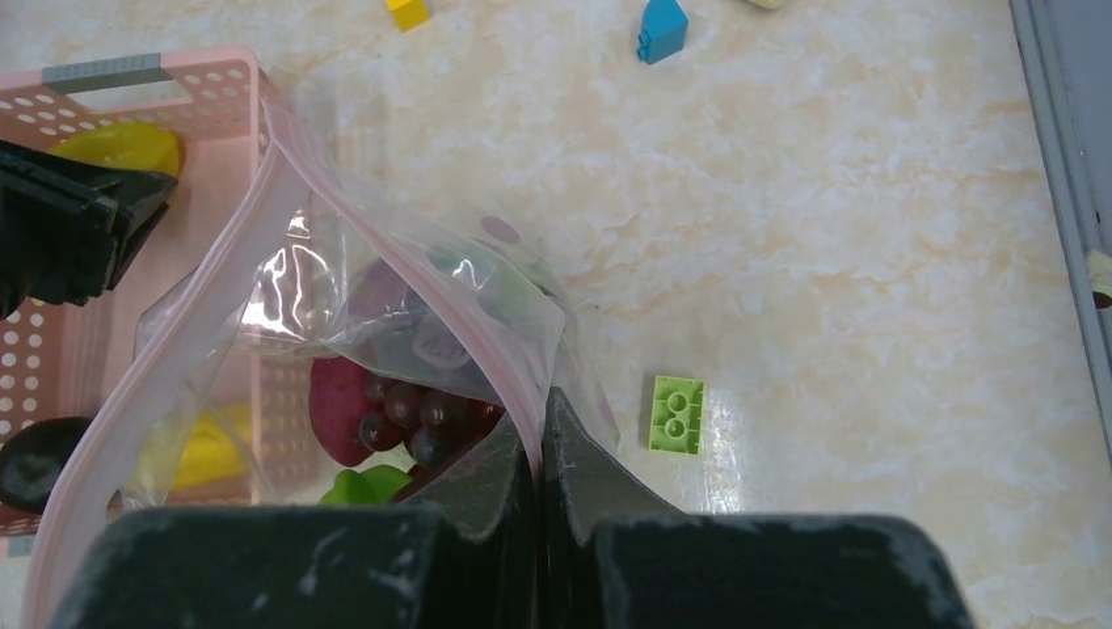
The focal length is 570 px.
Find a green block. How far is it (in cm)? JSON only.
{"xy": [677, 392], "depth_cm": 36.0}
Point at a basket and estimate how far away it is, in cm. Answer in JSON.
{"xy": [67, 343], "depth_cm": 41.4}
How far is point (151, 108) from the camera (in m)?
0.390
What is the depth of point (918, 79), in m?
0.403
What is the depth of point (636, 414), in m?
0.378
